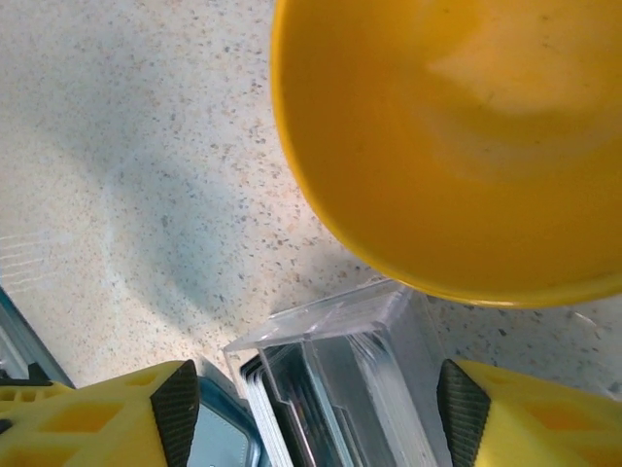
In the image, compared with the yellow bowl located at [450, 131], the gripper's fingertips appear lower.
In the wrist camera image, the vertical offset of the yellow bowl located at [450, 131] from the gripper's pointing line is 1.9 in up.
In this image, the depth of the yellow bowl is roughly 4.7 in.
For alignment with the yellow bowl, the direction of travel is right.
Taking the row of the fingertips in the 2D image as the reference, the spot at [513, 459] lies below it.
